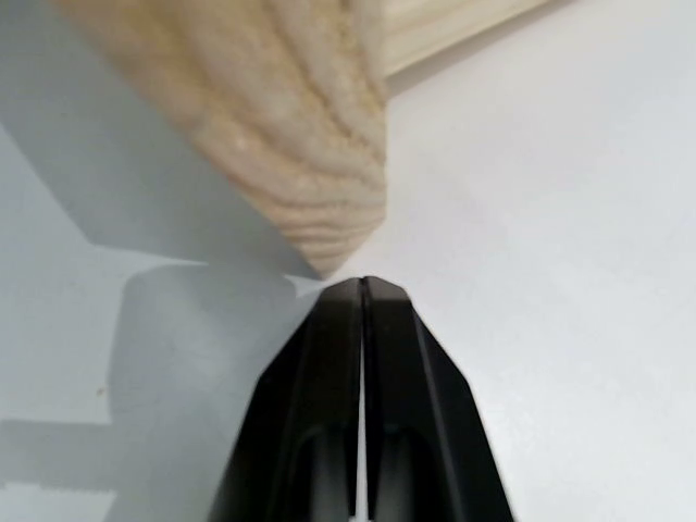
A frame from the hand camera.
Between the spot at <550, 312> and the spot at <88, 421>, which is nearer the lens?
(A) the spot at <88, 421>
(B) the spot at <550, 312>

(A)

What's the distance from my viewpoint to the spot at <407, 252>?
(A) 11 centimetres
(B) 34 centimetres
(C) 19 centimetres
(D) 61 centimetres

(A)

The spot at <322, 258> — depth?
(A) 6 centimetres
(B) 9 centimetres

(B)

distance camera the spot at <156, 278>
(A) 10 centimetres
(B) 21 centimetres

(A)

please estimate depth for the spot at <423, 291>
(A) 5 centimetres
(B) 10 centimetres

(B)

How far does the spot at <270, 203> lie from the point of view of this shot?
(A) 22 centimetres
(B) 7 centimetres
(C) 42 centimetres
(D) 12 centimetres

(B)

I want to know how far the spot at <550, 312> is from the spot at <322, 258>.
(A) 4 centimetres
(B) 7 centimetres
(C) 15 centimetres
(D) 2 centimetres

(B)

